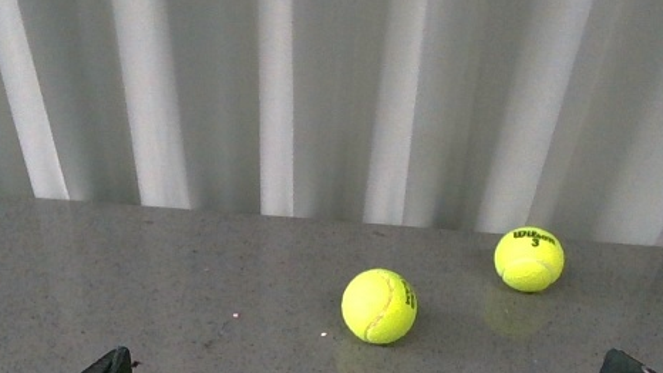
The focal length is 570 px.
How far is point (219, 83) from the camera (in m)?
0.66
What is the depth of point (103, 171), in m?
0.74
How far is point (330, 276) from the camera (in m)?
0.61
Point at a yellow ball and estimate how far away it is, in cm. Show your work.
Pixel: (528, 252)
Opposite edges: (529, 227), (529, 291)
Size in the image = 291 - 227 = 64 px
Real size ≈ 6.7 cm
Depth = focal length × real size / size in the image = 570 × 6.7 / 64 = 59.7 cm
